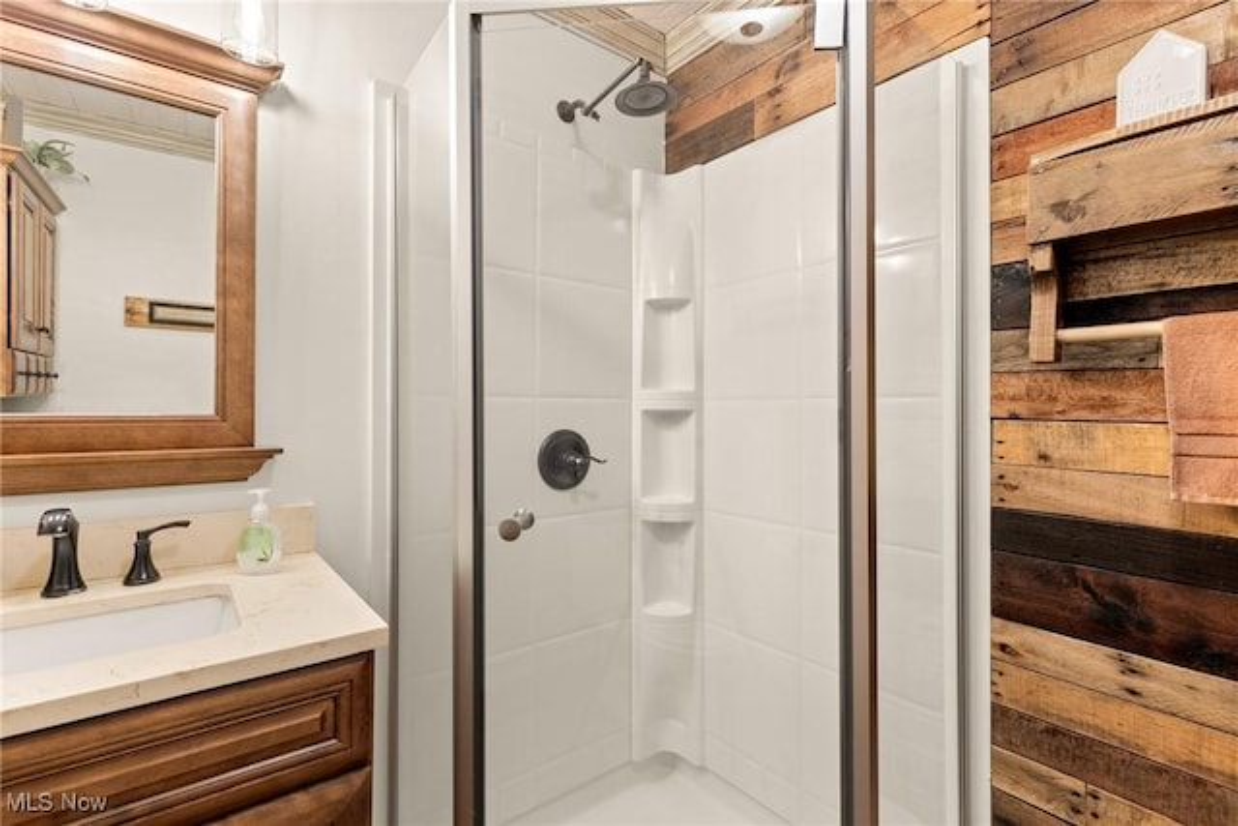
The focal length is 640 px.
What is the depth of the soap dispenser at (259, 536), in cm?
117.1
